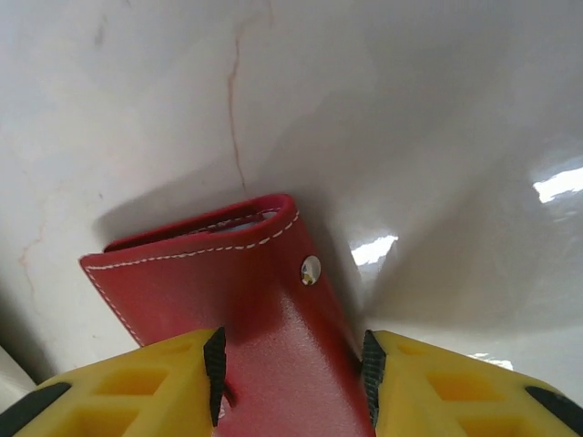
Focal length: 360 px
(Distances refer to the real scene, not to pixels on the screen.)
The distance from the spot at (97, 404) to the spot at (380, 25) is 8.2 centimetres.
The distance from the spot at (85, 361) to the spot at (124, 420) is 12.3 centimetres.
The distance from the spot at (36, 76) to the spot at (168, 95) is 3.9 centimetres.
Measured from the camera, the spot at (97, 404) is 5.8 centimetres away.
